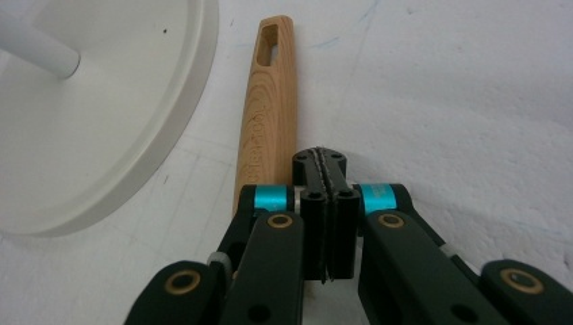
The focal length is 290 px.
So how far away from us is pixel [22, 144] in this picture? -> The camera is 7.0 inches from pixel [22, 144].
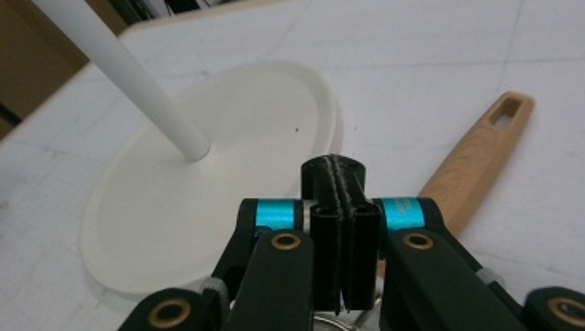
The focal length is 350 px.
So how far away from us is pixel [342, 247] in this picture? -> The camera is 3.0 inches from pixel [342, 247].
